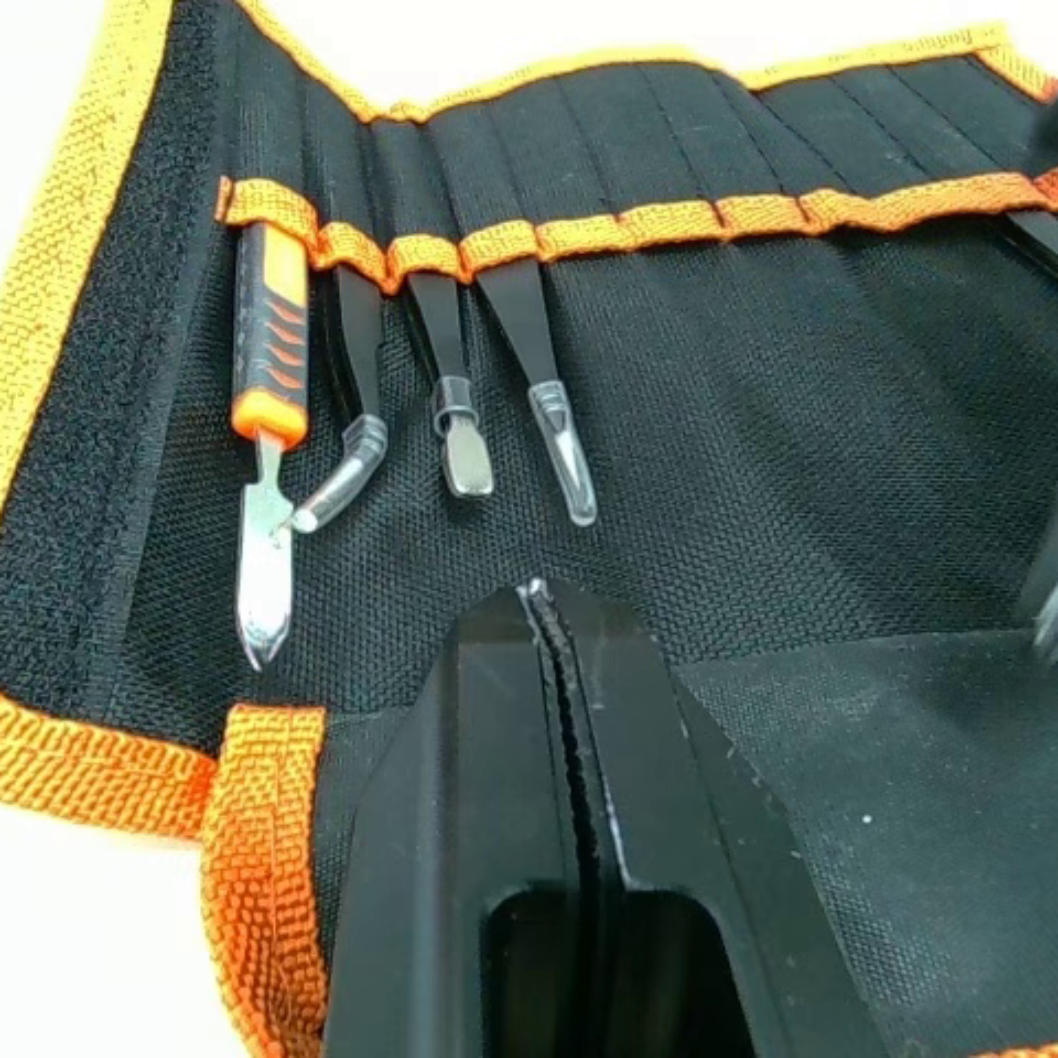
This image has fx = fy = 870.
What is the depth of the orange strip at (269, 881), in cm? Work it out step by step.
Actual size ≈ 1.0 cm
Edge pixels: (203, 882), (311, 881)
Size in pixels = √((311 - 203)² + (882 - 881)²) = 108 px
Distance = focal length × actual size / size in pixels = 870 × 1.0 / 108 = 8.1 cm
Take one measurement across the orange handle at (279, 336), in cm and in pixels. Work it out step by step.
Actual size ≈ 1.1 cm
Edge pixels: (236, 336), (307, 336)
Size in pixels = 307 - 236 = 71 px
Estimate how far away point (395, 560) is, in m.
0.12
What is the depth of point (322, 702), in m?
0.10
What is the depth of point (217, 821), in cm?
8.7
